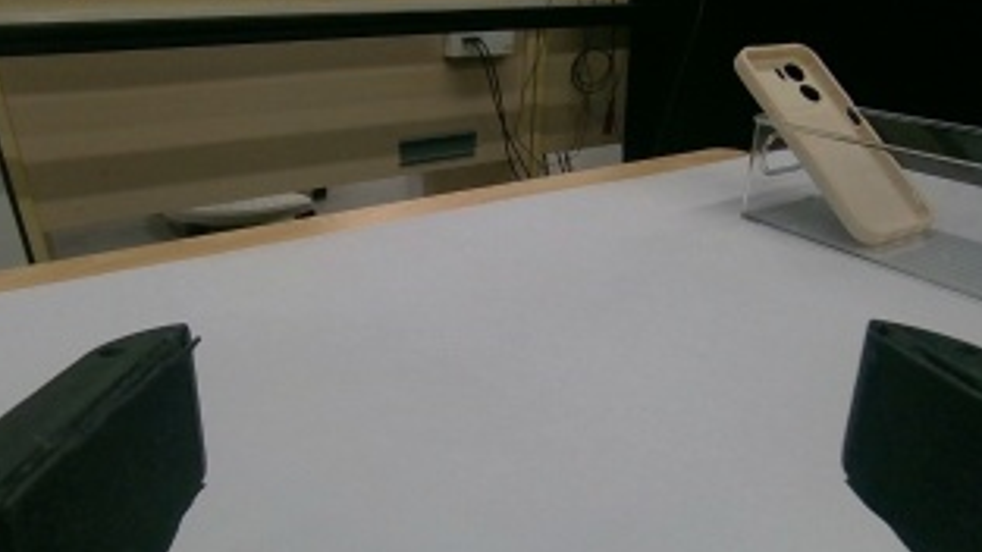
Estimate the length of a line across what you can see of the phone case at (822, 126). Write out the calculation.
True span ≈ 17.3 cm
Endpoints: (766, 45), (901, 238)
Apparent span = √((901 - 766)² + (238 - 45)²) = 236 px
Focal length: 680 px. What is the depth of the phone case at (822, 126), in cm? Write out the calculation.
Distance = focal length × true span / apparent span = 680 × 17.3 / 236 = 49.8 cm
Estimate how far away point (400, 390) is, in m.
0.300
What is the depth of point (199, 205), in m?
1.454
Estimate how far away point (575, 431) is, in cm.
27.4
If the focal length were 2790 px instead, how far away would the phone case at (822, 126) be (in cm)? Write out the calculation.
Distance = focal length × true span / apparent span = 2790 × 17.3 / 236 = 204.5 cm
